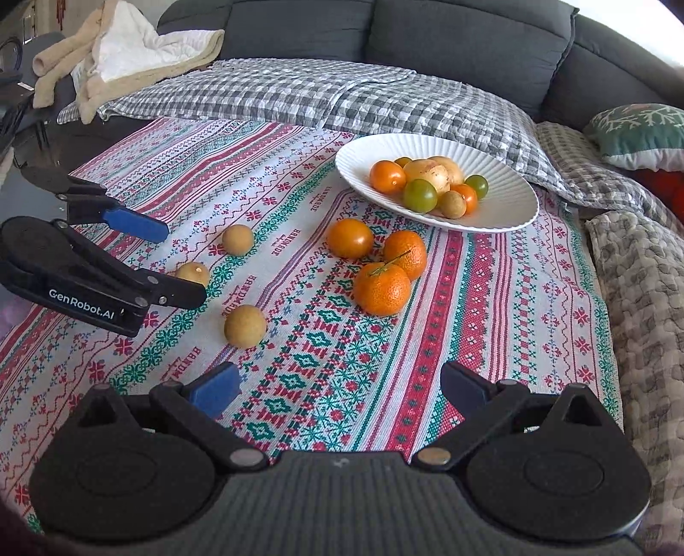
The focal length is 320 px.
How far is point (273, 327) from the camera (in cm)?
20.4
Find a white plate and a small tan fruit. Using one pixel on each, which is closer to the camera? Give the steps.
White plate: pixel (509, 207), depth ≈ 27.7 cm
Small tan fruit: pixel (246, 323), depth ≈ 18.2 cm
Compare the depths: 18.2 < 27.7
Answer: small tan fruit
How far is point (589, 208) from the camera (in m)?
0.313
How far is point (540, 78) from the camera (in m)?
0.586
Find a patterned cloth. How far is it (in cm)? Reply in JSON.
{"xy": [514, 306], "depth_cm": 22.5}
